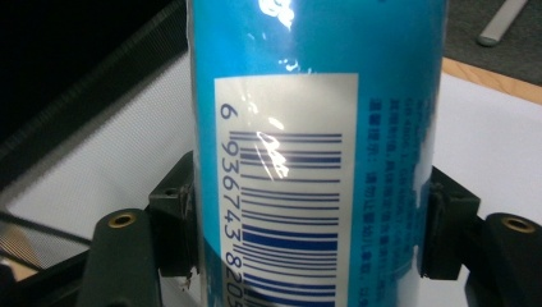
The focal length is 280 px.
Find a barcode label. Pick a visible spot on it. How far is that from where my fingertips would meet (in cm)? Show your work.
Where the fingertips would meet: pixel (292, 169), depth ≈ 11.2 cm
Barcode label: pixel (286, 119), depth ≈ 5.0 cm
Ahead = object depth − fingertip depth = 5.0 − 11.2 = -6.2 cm
Right of the fingertips ≈ -0.6 cm
Down from the fingertips ≈ -1.3 cm
Distance = √(ahead² + right² + down²) = √((-6.2)² + (-0.6)² + (-1.3)²) = 6.4 cm
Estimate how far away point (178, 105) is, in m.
0.410
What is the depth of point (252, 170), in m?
0.054
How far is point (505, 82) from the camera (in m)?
0.338
